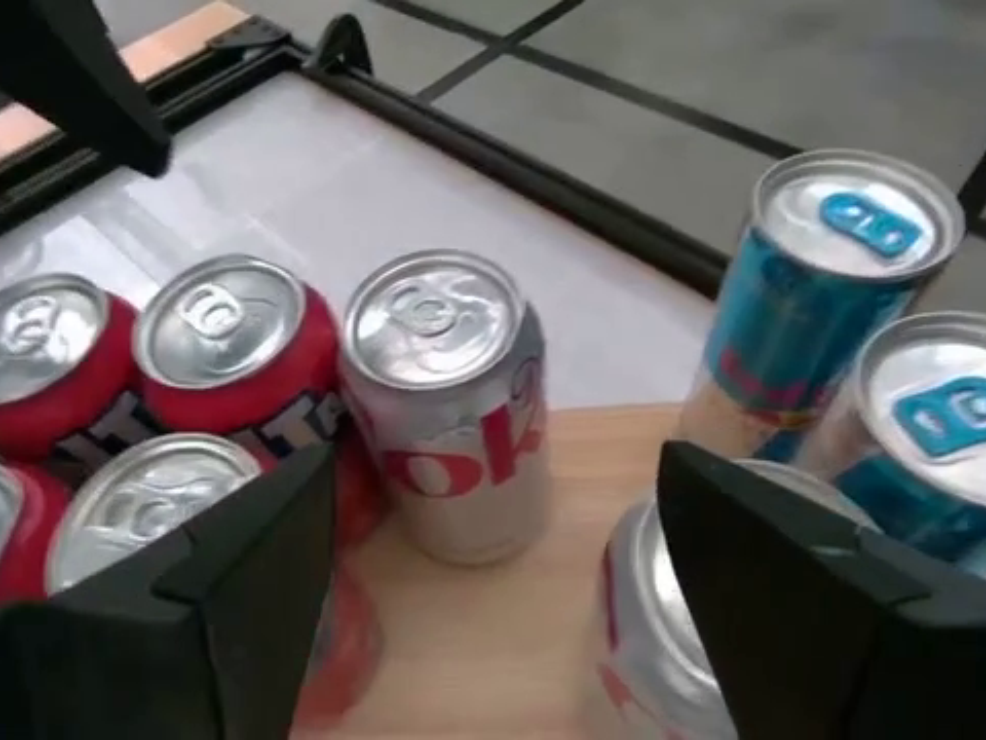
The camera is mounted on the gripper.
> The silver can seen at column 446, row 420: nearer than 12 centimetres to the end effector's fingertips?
Yep.
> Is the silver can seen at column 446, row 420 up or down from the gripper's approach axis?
Down.
